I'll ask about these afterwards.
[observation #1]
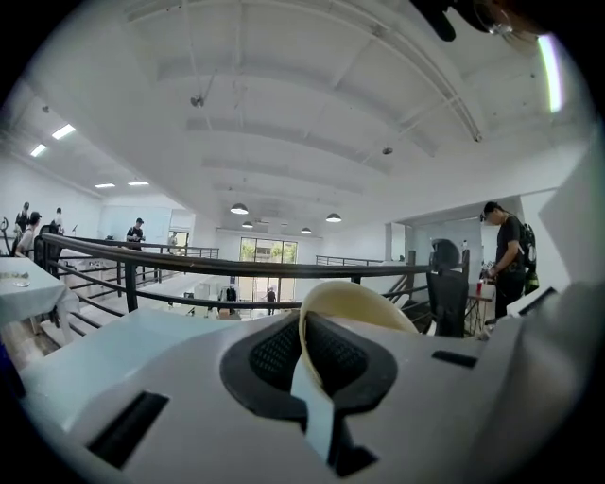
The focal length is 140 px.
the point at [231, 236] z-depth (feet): 21.5
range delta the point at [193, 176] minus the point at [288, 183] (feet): -4.9
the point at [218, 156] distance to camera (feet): 10.7
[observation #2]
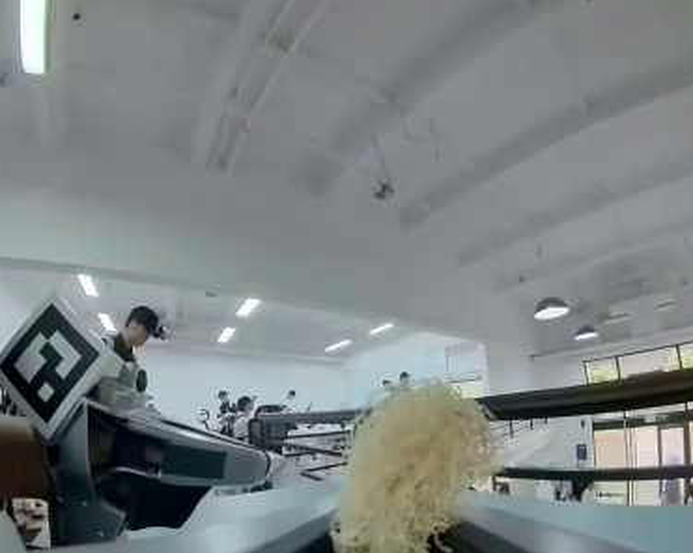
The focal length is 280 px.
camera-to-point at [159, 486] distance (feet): 0.5
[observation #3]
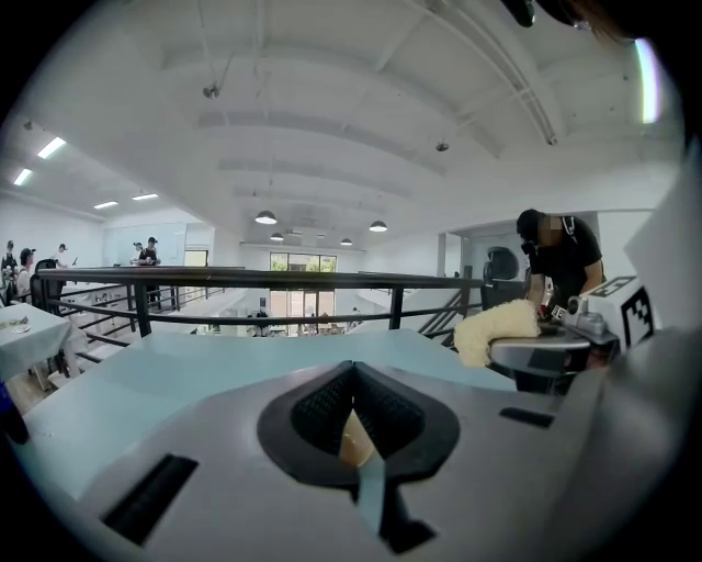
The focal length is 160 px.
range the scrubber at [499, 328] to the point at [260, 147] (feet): 14.5
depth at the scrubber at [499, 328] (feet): 0.4
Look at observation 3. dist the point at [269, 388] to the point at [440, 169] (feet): 17.0
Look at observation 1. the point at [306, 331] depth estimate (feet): 0.3
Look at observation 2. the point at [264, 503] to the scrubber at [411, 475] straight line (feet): 2.7
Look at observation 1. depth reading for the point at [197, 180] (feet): 11.5
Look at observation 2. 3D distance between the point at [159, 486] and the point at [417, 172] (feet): 12.1
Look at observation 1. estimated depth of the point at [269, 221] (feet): 22.7
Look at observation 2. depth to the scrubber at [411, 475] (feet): 0.2
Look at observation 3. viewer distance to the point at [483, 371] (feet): 1.3
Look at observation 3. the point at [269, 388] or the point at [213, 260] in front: point at [269, 388]
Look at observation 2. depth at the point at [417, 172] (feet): 11.2
